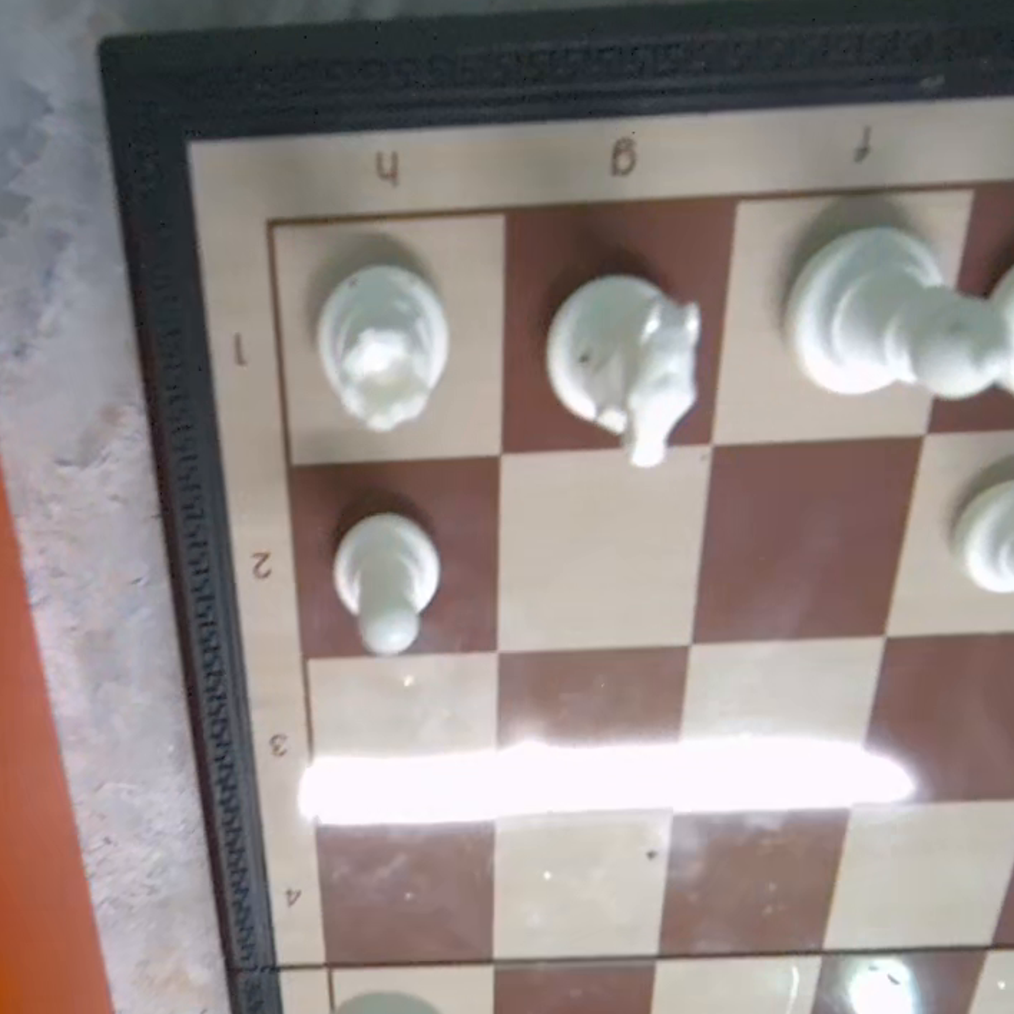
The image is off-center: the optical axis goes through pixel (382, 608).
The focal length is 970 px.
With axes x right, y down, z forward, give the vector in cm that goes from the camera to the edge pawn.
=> (0.2, -0.9, 14.0)
